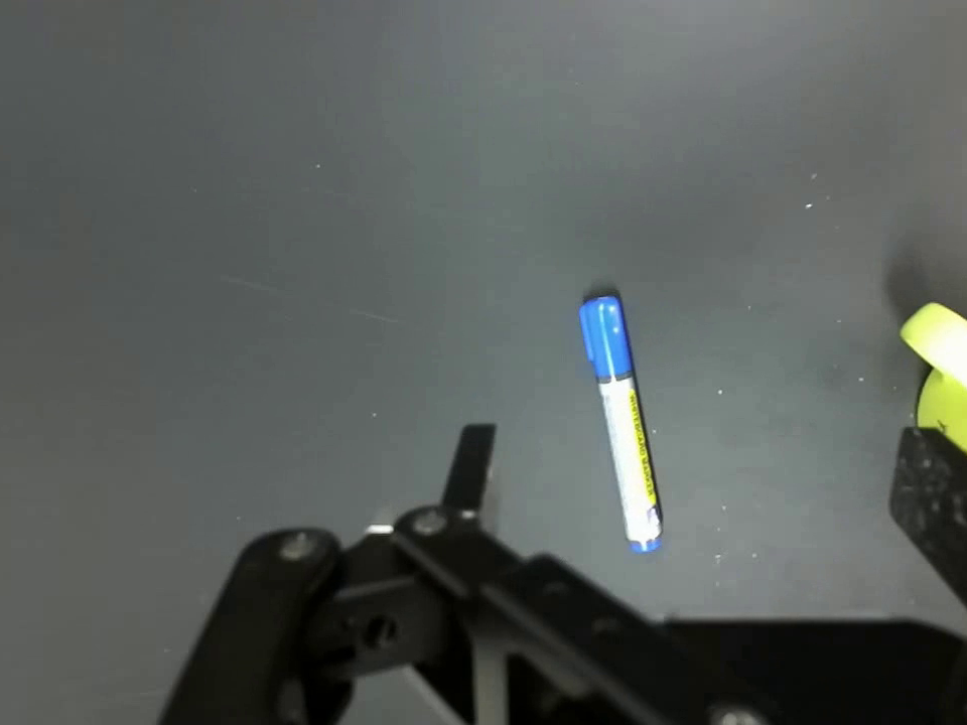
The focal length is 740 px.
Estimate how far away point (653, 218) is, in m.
0.35
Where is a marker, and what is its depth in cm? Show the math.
Location: (601, 310)
Endpoints: (597, 297), (647, 551)
Apparent size = sqrt((647 - 597)^2 + (551 - 297)^2) = 259 px
Real size: about 13.3 cm
Distance from the camera = focal length * real size / apparent size = 740 * 13.3 / 259 = 38.0 cm
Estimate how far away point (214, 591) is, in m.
0.45
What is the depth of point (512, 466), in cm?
39.2
